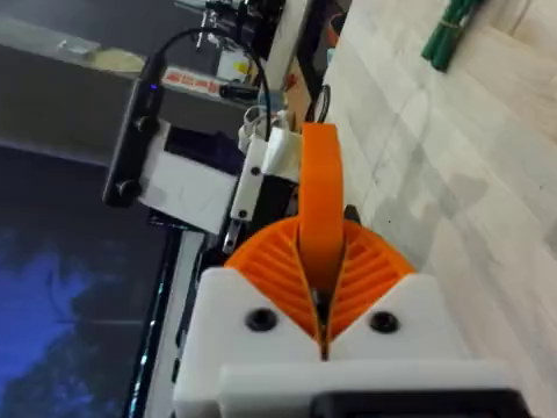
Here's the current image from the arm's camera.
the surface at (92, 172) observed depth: 3.55 m
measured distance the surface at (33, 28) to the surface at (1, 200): 1.32 m
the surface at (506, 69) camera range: 0.34 m
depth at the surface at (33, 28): 3.32 m
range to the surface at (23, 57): 3.12 m
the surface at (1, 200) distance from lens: 3.07 m
